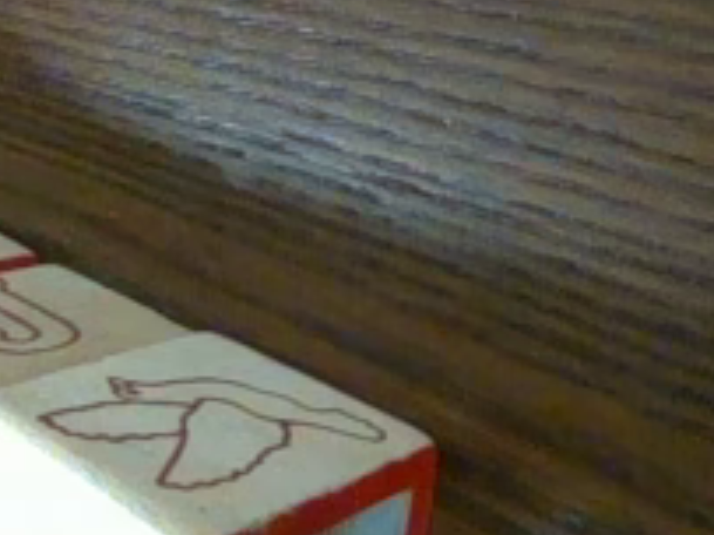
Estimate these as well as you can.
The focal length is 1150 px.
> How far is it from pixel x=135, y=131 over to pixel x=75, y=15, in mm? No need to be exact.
16
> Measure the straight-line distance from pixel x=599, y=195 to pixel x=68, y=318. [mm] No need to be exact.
59
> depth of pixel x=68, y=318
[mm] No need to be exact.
121
